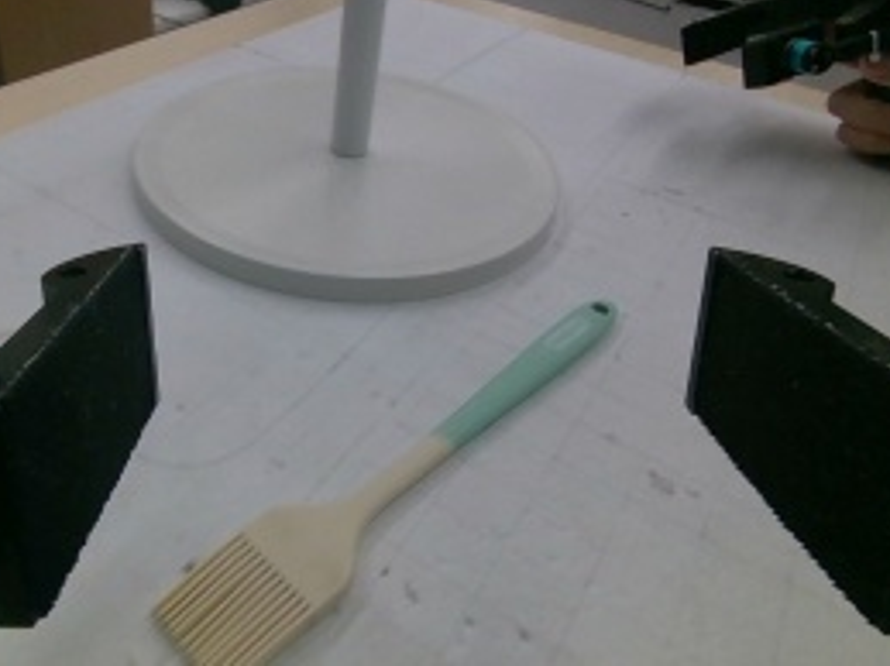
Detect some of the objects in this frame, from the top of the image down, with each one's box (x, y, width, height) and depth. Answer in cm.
1. white round stand: [134, 69, 423, 233]; 34.5 cm
2. basting brush: [155, 302, 460, 364]; 19.8 cm

